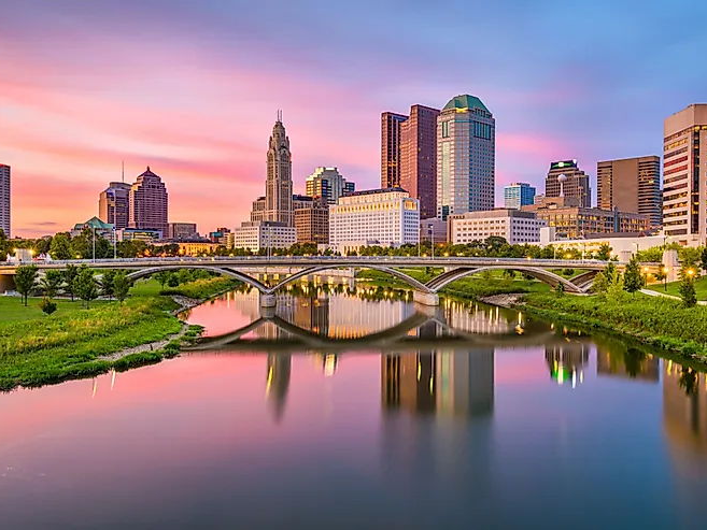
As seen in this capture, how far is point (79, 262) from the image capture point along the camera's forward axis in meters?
60.1

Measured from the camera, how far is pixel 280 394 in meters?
30.5

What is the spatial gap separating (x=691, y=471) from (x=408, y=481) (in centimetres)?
965

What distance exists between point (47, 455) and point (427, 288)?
193 feet

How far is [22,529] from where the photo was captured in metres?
15.6

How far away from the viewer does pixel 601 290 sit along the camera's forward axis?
206 feet

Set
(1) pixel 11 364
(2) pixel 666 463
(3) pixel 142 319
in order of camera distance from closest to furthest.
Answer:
(2) pixel 666 463, (1) pixel 11 364, (3) pixel 142 319

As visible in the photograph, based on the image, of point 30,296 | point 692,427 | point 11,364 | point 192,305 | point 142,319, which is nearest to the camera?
point 692,427

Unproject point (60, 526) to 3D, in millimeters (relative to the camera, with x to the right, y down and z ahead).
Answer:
(-7686, 6881, 15878)

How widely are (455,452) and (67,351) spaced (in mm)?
23939

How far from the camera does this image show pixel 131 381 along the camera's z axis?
3166cm

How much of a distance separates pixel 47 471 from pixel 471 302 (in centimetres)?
6481

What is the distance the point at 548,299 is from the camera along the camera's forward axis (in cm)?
6620

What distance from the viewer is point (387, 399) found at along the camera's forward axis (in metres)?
29.3

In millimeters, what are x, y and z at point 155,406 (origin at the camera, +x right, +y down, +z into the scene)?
(-8929, 6423, 27114)

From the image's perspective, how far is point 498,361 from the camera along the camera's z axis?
129 ft

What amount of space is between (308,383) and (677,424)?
717 inches

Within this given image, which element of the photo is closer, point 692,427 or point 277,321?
point 692,427

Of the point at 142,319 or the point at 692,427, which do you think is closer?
the point at 692,427

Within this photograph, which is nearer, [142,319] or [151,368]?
[151,368]

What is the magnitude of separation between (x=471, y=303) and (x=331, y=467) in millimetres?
59935

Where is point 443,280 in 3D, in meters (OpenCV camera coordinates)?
(11.47, 1.92, 74.55)

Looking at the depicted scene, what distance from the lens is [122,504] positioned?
677 inches
